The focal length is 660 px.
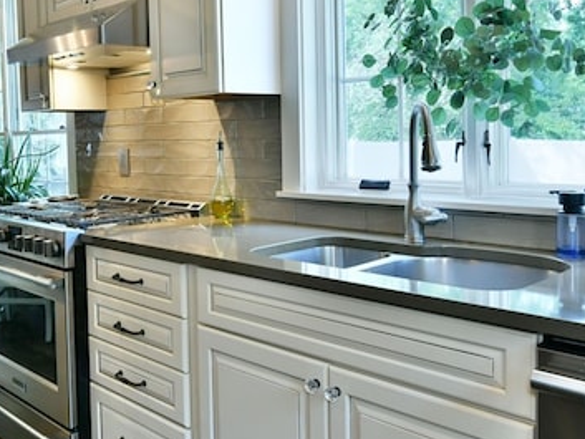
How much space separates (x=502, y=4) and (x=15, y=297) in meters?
2.05

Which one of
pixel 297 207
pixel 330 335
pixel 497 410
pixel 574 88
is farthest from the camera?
pixel 297 207

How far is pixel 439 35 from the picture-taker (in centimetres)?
200

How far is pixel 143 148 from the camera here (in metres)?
3.06

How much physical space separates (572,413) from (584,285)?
0.34 meters

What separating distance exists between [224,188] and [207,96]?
0.36 meters

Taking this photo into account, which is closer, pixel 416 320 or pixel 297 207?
pixel 416 320

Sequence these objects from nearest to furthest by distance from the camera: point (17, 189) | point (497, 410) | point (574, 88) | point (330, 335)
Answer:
point (497, 410)
point (330, 335)
point (574, 88)
point (17, 189)

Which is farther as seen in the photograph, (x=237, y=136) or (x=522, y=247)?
(x=237, y=136)

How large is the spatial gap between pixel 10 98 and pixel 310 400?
3263 millimetres

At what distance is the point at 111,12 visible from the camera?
2.50m

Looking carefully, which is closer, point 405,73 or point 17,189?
point 405,73

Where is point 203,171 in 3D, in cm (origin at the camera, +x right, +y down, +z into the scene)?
(-38, -21, 280)

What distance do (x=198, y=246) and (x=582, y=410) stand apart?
1.13m

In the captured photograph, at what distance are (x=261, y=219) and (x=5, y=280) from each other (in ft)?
3.47

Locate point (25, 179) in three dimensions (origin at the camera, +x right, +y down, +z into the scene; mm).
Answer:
(-1462, -215, 3479)

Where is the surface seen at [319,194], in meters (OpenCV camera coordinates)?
(0.09, -0.09, 2.40)

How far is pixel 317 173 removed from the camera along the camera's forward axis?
2473 mm

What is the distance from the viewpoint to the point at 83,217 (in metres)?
2.51

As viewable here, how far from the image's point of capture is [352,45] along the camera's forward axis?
2.40 meters

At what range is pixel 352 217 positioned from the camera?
2341mm

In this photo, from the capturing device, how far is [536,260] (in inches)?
72.9

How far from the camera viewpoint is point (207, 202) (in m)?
2.77
